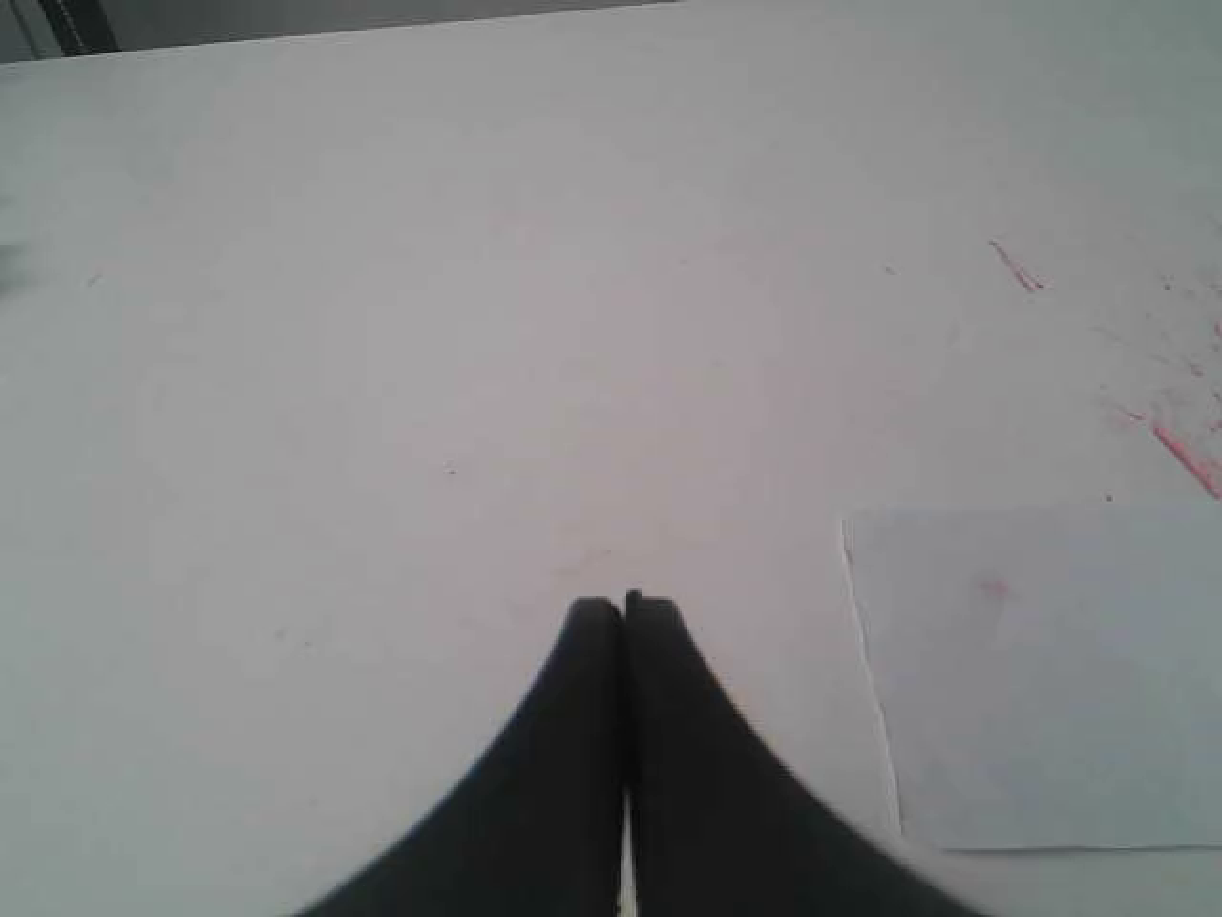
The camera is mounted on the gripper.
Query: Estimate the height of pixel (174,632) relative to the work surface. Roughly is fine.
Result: 0 centimeters.
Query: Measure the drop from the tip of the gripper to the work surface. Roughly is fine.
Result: 12 centimeters.
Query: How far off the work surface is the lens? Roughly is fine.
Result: 23 centimeters.
